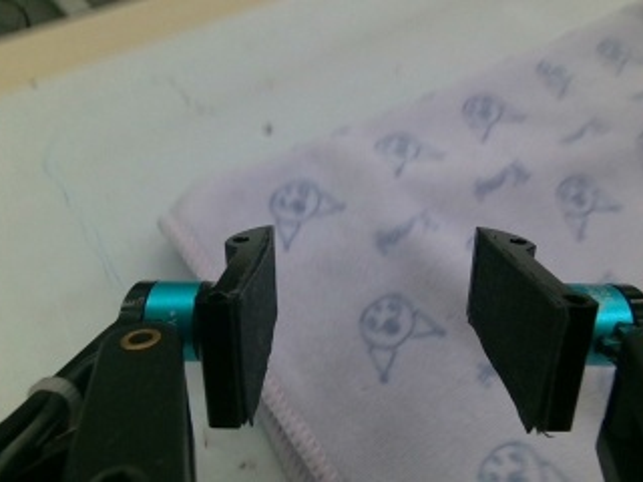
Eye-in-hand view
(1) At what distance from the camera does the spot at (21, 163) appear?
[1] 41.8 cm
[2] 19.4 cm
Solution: [2] 19.4 cm
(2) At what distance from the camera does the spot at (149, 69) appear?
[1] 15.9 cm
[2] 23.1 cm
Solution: [2] 23.1 cm
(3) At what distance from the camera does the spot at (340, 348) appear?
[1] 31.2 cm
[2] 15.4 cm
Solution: [2] 15.4 cm
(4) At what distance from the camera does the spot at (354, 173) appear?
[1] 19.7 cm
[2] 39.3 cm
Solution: [1] 19.7 cm
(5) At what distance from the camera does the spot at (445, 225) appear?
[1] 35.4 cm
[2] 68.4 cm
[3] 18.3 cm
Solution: [3] 18.3 cm
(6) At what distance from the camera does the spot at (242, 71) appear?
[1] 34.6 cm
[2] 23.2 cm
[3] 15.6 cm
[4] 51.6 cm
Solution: [2] 23.2 cm
